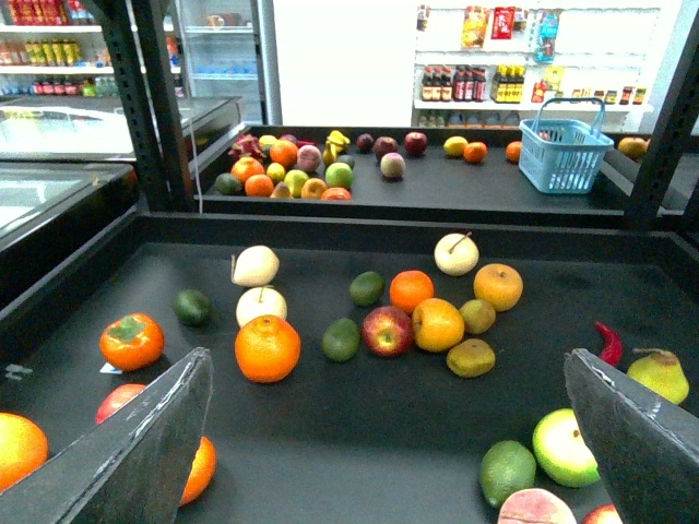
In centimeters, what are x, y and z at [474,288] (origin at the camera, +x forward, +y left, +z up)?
(86.0, -24.7, -4.2)

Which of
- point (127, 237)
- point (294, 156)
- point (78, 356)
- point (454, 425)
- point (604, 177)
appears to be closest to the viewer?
point (454, 425)

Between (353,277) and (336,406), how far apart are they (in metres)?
0.364

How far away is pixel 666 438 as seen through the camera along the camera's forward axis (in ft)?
0.235

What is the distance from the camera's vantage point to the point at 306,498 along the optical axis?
1.663 feet

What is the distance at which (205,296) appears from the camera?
2.572ft

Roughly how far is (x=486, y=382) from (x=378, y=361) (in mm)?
169

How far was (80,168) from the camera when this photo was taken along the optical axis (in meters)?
1.116

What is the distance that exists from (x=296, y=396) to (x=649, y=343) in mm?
611

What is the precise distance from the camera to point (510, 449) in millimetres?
511

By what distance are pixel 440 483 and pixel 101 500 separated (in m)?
0.532

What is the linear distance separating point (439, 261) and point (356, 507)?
572 mm

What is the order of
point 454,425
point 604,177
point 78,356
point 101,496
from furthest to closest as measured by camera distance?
point 604,177 → point 78,356 → point 454,425 → point 101,496

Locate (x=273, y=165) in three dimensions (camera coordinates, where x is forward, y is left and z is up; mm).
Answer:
(1573, 276, 369)

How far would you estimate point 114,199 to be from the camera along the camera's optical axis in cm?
102.0

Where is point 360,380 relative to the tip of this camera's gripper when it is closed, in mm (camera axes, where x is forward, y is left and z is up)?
(567, -9, -151)

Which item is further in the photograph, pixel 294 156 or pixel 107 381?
pixel 294 156

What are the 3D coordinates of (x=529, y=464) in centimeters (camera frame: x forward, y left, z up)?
(49.9, -20.8, -22.8)

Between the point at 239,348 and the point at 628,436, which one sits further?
the point at 239,348

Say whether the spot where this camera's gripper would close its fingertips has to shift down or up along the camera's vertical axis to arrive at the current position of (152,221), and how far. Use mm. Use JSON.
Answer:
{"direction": "up", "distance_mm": 134}

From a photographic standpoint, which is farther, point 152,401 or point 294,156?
point 294,156

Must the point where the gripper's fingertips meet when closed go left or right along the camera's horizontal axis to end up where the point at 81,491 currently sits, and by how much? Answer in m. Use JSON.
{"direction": "left", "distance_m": 0.045}

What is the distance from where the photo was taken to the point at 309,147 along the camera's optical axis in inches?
68.25

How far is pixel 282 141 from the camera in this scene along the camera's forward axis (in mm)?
1789

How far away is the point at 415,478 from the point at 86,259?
73.4 centimetres

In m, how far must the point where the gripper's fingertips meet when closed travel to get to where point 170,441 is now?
0.047

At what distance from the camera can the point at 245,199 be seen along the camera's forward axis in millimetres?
1219
